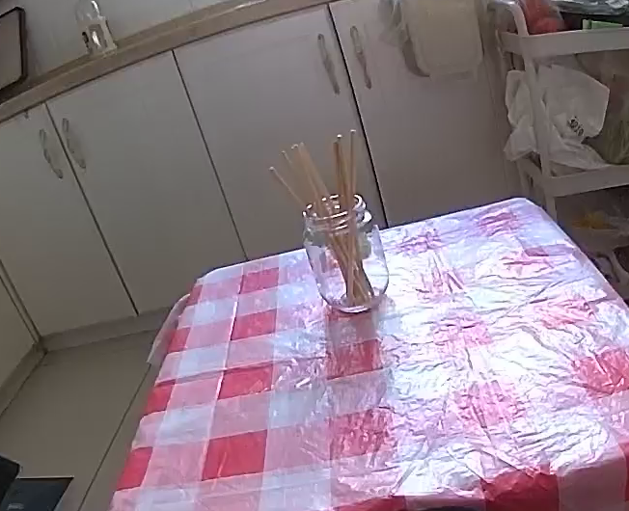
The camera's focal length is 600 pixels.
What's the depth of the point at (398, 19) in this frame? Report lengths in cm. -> Approximately 114.2 centimetres
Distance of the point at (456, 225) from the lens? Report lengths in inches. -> Approximately 31.3 inches
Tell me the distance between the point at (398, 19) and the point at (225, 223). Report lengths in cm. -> Approximately 67.3 centimetres
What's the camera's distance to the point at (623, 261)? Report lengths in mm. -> Approximately 1188 millimetres
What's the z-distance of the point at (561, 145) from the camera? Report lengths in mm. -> Approximately 1072 millimetres
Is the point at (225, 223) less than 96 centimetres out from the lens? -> No
